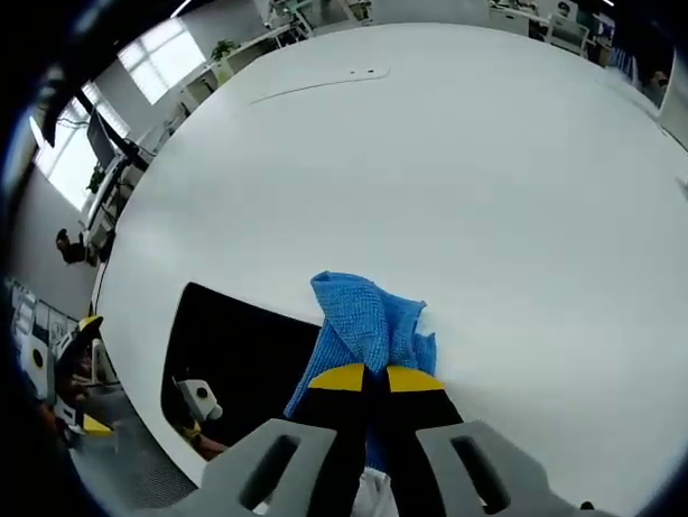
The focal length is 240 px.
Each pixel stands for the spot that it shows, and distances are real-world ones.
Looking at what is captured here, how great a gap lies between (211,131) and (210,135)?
0.017 metres

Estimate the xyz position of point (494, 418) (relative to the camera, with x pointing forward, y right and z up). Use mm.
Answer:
(95, 88, -97)

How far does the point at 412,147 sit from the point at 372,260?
12.1cm

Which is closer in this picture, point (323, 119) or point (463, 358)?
point (463, 358)

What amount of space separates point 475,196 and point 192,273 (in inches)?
11.07

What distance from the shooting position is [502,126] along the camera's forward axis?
0.600 ft

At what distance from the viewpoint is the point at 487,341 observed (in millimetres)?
117

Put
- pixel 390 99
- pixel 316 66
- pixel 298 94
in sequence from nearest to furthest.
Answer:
pixel 390 99
pixel 298 94
pixel 316 66

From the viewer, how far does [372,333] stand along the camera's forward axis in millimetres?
106

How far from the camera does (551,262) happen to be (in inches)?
4.72

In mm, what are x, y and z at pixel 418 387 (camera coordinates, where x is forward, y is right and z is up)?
(82, 29, -52)

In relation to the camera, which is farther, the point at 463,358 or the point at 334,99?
the point at 334,99

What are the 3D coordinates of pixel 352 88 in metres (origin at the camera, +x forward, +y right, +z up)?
(0.289, 0.007, 0.257)

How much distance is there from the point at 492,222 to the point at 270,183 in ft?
0.697

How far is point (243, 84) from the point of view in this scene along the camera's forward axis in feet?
1.697

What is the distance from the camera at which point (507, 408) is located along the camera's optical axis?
0.312 ft

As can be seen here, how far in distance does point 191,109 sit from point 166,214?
15.327 feet

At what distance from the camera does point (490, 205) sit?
15.2 cm

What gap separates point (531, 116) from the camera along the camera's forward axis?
0.179 metres

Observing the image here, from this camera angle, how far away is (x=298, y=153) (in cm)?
24.3

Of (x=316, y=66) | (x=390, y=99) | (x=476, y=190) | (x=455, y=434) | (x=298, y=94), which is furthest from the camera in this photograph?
(x=316, y=66)

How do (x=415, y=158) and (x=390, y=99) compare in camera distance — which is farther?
(x=390, y=99)

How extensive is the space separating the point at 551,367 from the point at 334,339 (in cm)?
14.1
